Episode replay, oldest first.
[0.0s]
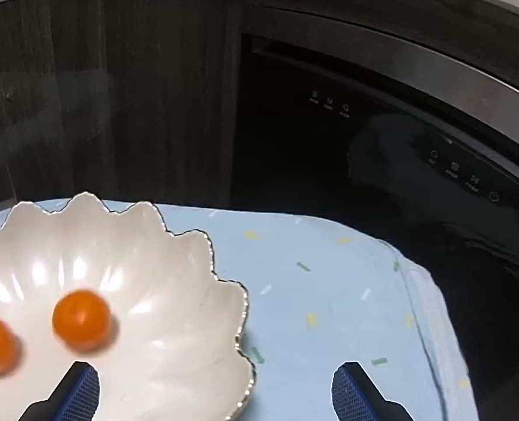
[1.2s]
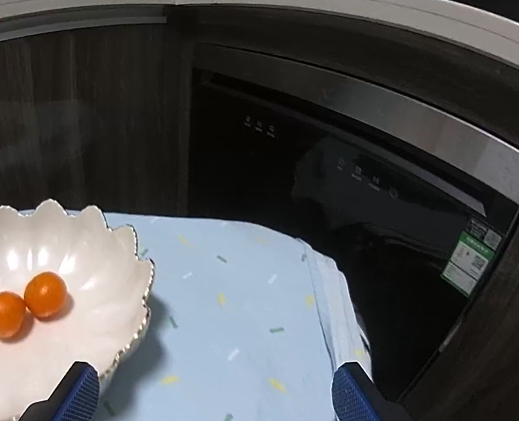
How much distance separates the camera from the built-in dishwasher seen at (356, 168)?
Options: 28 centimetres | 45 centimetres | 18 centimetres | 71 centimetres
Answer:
45 centimetres
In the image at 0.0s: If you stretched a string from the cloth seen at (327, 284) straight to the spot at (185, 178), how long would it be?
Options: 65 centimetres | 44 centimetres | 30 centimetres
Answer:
44 centimetres
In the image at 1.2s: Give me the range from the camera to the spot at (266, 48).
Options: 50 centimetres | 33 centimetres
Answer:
50 centimetres
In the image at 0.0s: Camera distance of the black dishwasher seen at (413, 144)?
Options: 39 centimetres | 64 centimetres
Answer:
39 centimetres
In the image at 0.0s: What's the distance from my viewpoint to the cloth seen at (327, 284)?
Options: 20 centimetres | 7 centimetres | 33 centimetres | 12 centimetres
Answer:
33 centimetres
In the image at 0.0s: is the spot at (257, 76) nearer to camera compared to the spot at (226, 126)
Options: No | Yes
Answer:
Yes
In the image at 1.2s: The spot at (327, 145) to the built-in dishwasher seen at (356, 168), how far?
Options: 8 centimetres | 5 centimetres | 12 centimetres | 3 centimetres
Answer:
5 centimetres
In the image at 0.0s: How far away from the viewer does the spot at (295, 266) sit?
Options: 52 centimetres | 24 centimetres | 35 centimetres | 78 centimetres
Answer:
35 centimetres
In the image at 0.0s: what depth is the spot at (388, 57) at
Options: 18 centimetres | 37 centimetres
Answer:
37 centimetres
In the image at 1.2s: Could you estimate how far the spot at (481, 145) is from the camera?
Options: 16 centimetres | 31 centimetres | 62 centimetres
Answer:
31 centimetres
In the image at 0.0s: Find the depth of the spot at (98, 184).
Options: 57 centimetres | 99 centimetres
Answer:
57 centimetres
